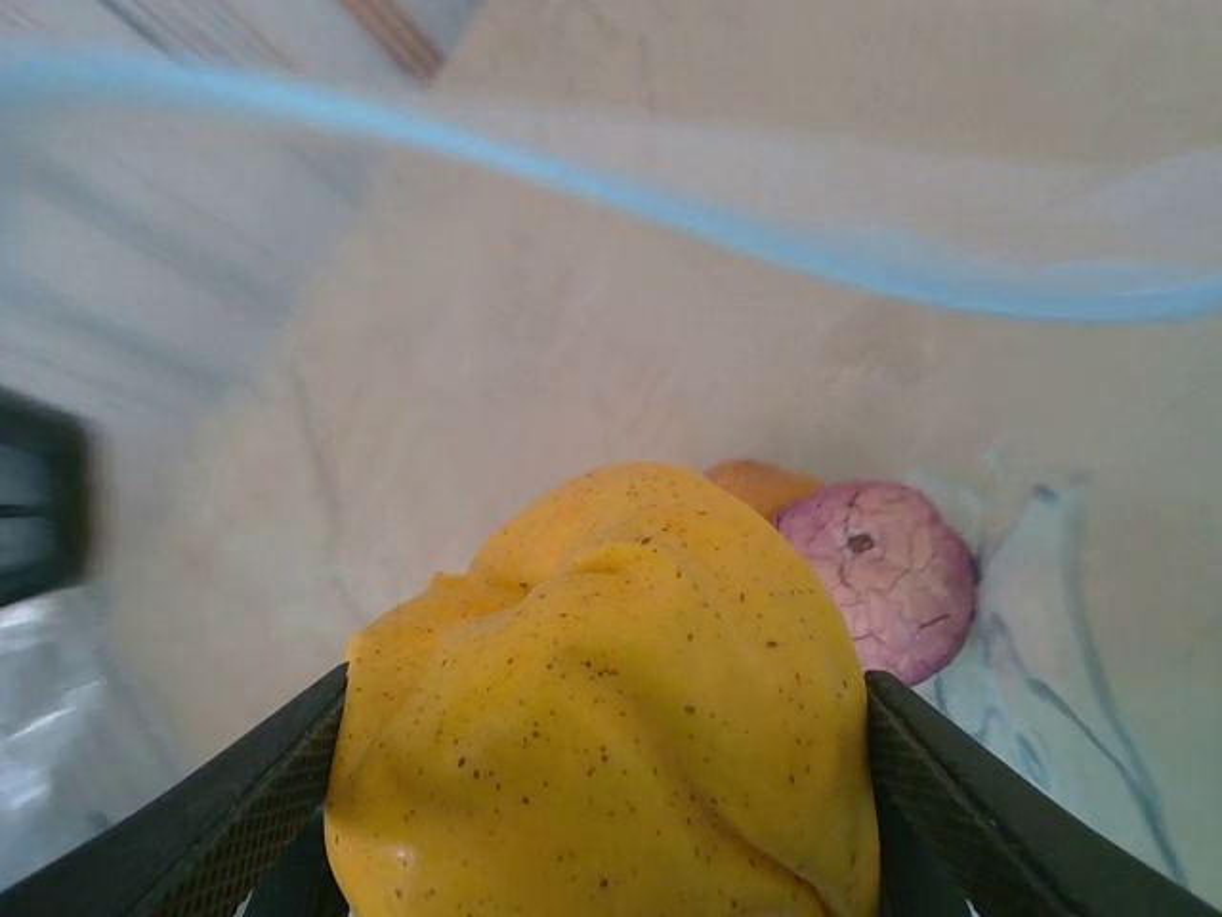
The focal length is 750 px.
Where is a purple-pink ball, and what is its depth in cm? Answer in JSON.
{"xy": [898, 572], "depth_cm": 21.5}
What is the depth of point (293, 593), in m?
0.432
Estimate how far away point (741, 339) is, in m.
0.354
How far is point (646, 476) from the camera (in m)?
0.100
